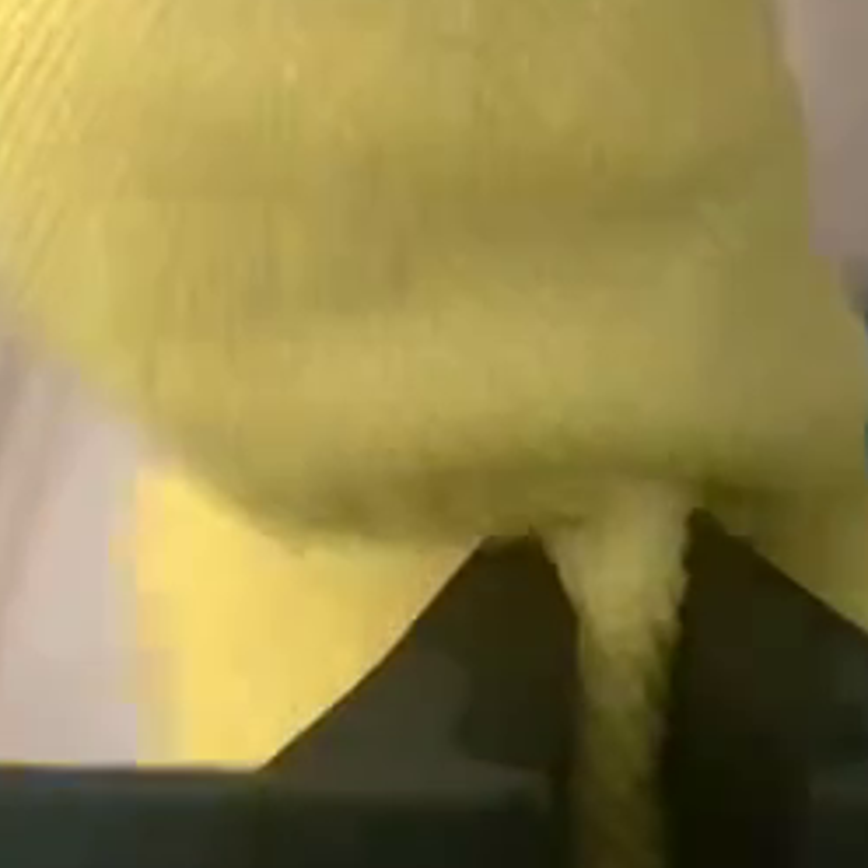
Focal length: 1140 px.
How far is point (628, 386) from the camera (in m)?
0.084
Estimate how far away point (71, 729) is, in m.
0.156
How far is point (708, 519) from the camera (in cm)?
9.1
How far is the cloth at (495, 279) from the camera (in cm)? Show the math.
True span ≈ 5.6 cm
Opposite edges: (106, 397), (803, 187)
Apparent span = √((803 - 106)² + (397 - 187)²) = 728 px
Distance from the camera = focal length · true span / apparent span = 1140 · 5.6 / 728 = 8.8 cm
